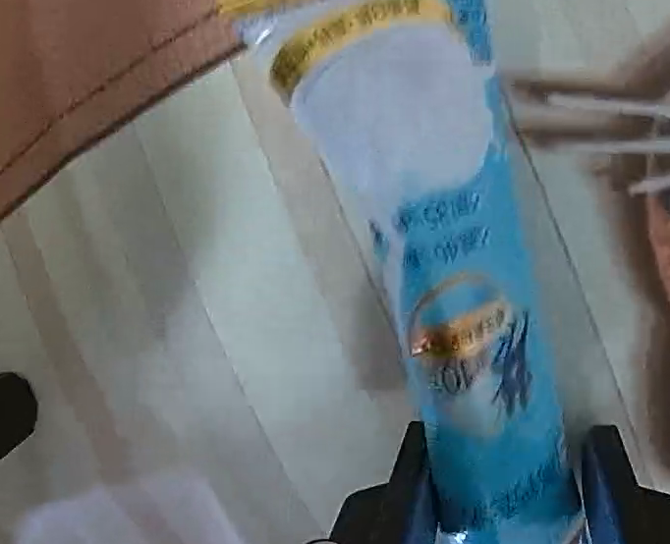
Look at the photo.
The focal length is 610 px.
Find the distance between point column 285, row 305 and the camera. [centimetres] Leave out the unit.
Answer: 11.9
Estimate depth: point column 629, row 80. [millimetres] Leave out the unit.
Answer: 92
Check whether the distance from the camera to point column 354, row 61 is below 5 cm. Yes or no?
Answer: No
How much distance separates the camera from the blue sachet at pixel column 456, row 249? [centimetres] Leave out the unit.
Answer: 8.7
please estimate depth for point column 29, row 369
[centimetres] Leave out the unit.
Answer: 14.5
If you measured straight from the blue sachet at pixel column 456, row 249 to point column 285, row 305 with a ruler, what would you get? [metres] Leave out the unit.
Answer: 0.043
